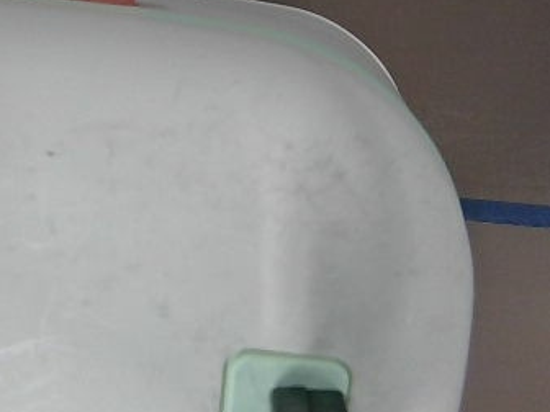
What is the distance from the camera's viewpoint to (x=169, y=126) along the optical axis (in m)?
0.142

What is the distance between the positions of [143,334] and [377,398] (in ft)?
0.160

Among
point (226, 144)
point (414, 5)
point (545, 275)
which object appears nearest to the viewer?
point (226, 144)

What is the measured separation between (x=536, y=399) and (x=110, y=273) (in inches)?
10.59

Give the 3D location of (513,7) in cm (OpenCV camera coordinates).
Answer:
(9.5, -8.0, 30.1)

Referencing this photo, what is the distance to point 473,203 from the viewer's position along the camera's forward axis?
32.9cm

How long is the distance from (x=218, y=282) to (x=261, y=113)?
0.111 ft

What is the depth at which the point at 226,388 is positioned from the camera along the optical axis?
0.508ft

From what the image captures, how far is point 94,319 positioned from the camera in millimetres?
152

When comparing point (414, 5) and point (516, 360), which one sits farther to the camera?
point (516, 360)

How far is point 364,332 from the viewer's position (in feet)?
0.496

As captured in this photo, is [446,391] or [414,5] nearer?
[446,391]

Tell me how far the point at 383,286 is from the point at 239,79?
0.049m

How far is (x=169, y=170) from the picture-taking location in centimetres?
14.3

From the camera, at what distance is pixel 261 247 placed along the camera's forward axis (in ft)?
0.477

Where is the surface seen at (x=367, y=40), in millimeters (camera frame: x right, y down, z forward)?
(38, -69, 310)

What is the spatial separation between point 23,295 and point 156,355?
2.9 cm

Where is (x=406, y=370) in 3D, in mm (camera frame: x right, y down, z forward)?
(26, 33, 155)

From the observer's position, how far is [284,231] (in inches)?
5.69

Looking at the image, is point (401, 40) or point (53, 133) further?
point (401, 40)

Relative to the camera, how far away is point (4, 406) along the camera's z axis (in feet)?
0.526

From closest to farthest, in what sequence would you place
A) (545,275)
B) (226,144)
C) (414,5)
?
1. (226,144)
2. (414,5)
3. (545,275)

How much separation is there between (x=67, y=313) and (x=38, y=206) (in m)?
0.022
